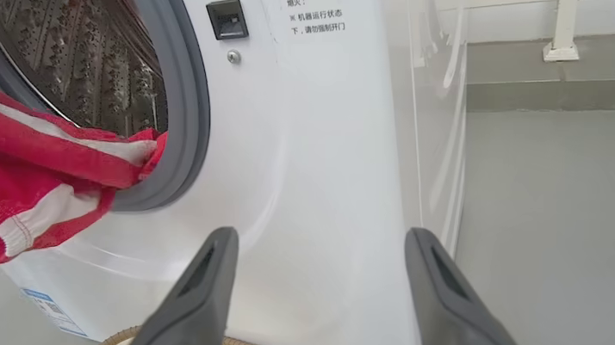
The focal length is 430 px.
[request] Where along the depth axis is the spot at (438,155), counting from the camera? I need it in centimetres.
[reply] 35.9 cm
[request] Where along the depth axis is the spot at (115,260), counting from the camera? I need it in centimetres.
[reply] 44.9 cm
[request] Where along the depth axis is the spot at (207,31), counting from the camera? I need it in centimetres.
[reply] 24.9 cm
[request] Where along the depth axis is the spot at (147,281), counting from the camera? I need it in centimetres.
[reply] 43.5 cm
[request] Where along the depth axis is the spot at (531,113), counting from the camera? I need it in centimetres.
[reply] 85.0 cm
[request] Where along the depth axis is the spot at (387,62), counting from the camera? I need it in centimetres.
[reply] 20.5 cm
